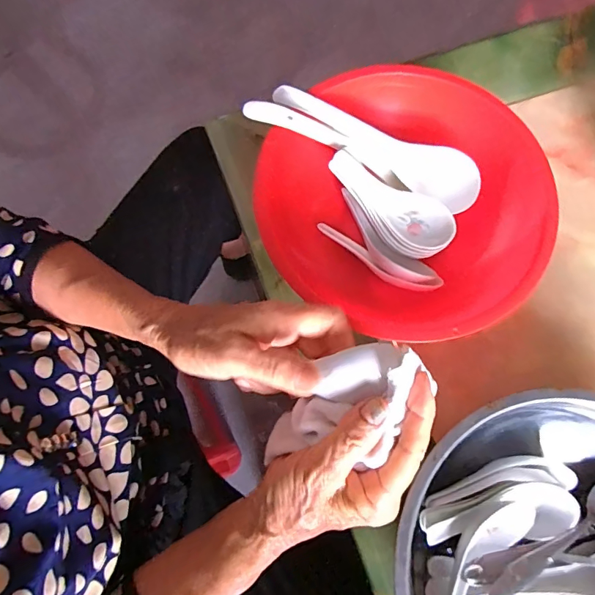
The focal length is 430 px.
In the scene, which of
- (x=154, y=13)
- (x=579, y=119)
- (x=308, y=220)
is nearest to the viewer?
(x=308, y=220)

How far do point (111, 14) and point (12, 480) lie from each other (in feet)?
5.040

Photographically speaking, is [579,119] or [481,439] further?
[579,119]

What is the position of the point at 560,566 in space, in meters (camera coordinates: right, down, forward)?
(0.206, 0.211, 0.337)

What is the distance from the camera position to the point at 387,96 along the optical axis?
40.4cm

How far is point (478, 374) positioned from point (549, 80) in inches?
13.92

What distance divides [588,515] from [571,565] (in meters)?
0.041

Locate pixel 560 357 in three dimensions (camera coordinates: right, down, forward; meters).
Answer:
(0.250, 0.057, 0.409)

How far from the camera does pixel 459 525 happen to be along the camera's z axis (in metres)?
0.331

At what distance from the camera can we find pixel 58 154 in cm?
170.4

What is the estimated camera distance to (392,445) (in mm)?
248

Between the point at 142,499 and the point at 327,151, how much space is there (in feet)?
1.181

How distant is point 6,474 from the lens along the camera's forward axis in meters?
0.234

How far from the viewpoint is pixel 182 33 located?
4.196 ft

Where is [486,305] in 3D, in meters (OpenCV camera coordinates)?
(0.158, 0.007, 0.360)

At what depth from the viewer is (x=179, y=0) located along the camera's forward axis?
1275mm

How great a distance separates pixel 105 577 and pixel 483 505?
28.4 centimetres

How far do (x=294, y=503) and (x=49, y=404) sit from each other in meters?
0.177

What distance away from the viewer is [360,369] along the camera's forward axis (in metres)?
0.252

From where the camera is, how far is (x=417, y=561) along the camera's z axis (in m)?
0.353

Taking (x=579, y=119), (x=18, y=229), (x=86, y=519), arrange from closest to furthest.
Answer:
(x=86, y=519) → (x=18, y=229) → (x=579, y=119)

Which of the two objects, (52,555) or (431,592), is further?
(431,592)

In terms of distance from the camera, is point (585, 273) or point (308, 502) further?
point (585, 273)
